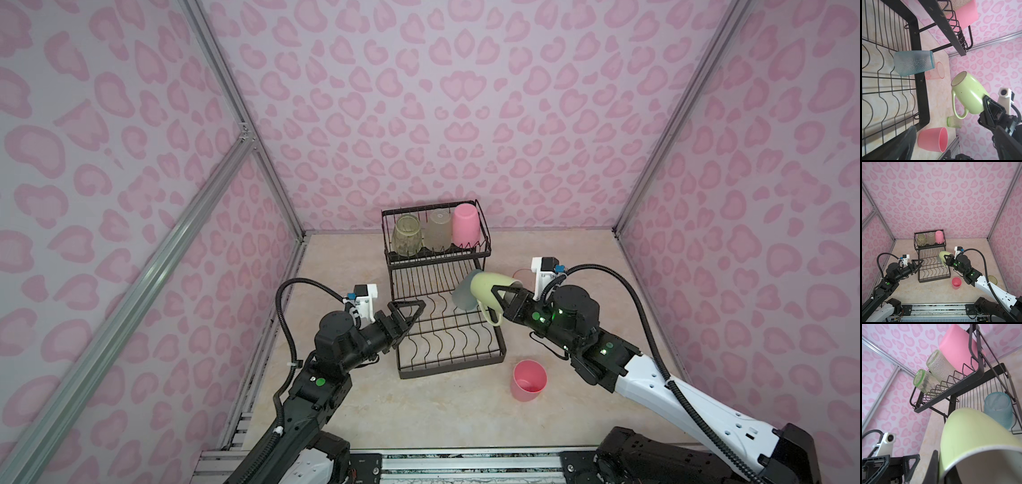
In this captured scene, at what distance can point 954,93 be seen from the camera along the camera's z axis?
0.811 ft

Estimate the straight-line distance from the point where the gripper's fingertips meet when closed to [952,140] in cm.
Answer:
66.3

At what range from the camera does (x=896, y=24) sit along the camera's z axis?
1.248 ft

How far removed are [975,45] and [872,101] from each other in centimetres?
84.2

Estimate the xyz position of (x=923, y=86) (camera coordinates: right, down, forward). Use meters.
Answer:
(-0.071, 0.026, 0.371)

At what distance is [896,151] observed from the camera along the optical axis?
0.229ft

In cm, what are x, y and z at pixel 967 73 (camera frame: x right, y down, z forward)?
(7.1, -1.6, 23.4)

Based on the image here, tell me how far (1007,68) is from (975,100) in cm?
68.3

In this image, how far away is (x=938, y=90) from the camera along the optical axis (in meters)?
0.604

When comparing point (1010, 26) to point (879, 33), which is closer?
point (879, 33)

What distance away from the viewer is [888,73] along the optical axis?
0.313m

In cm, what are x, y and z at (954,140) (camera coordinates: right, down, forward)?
(10.2, 43.6, 68.0)

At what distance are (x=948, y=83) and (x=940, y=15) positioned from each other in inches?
25.89

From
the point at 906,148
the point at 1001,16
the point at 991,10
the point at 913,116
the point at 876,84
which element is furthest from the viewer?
the point at 1001,16

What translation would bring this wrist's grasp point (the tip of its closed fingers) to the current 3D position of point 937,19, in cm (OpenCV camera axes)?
(-1.8, -13.3, 3.8)

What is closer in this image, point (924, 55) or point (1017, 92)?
point (924, 55)

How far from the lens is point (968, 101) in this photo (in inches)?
9.11

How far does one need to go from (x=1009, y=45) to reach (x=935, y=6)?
0.880 metres

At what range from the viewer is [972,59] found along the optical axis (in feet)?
2.797

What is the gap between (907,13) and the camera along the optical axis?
373 millimetres

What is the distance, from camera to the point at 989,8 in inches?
20.28

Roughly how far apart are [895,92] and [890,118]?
0.078 m

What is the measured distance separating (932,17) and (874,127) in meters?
0.281

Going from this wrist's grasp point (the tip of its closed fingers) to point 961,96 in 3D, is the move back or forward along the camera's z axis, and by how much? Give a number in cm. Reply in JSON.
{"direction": "forward", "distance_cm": 14.3}

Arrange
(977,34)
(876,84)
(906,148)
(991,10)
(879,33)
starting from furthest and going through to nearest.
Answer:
(977,34)
(991,10)
(879,33)
(876,84)
(906,148)

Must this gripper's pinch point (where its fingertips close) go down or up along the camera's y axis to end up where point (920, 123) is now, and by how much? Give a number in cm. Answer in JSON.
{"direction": "down", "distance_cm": 10.4}
